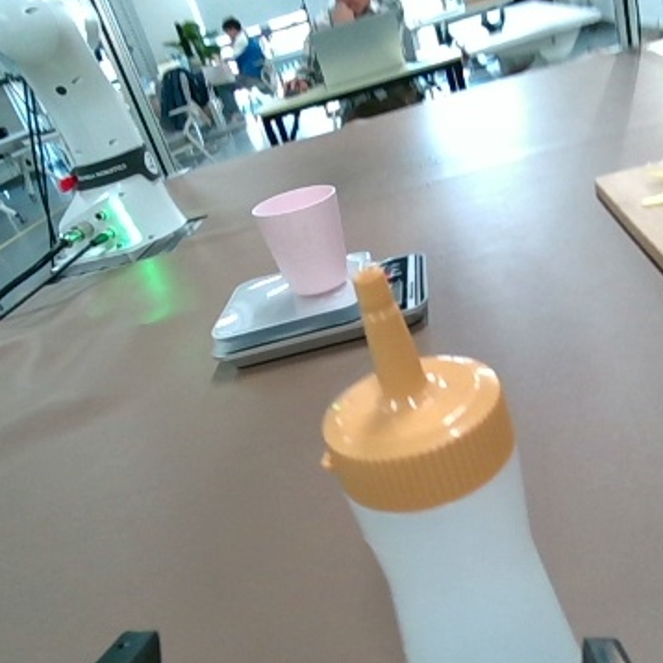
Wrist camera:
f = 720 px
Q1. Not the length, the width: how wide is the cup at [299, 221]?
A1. Roughly 66 mm

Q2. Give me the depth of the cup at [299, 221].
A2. Roughly 611 mm

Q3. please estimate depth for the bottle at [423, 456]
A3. Roughly 184 mm

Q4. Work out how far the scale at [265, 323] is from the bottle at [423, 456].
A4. Roughly 479 mm

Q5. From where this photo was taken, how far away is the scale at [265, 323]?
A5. Roughly 635 mm

